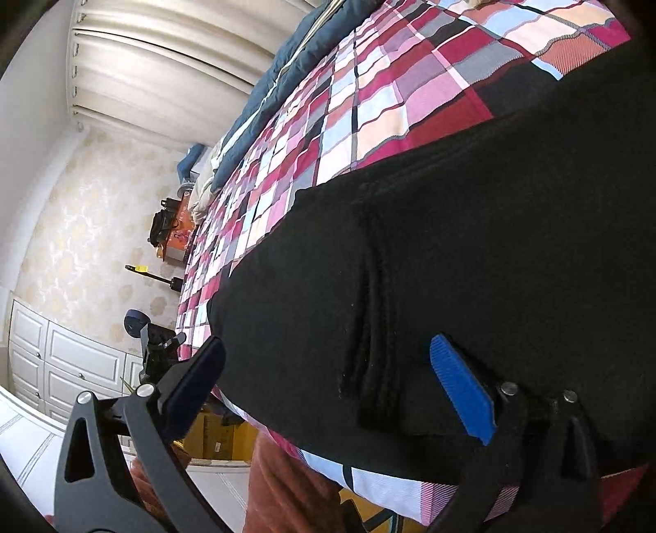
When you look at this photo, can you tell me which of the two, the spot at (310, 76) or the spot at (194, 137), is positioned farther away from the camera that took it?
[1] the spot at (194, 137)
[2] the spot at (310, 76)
[1] the spot at (194, 137)
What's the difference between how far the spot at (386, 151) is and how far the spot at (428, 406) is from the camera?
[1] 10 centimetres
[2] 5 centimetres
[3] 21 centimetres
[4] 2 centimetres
[1] 10 centimetres
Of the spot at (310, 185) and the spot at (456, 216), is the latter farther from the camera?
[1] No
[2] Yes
[1] No
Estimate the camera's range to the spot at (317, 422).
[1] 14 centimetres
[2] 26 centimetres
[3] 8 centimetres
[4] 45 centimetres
[1] 14 centimetres
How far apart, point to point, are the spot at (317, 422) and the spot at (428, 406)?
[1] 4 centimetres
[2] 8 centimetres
[2] 8 centimetres
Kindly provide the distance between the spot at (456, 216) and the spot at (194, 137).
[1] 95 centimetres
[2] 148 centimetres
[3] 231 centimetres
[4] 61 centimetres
[3] 231 centimetres
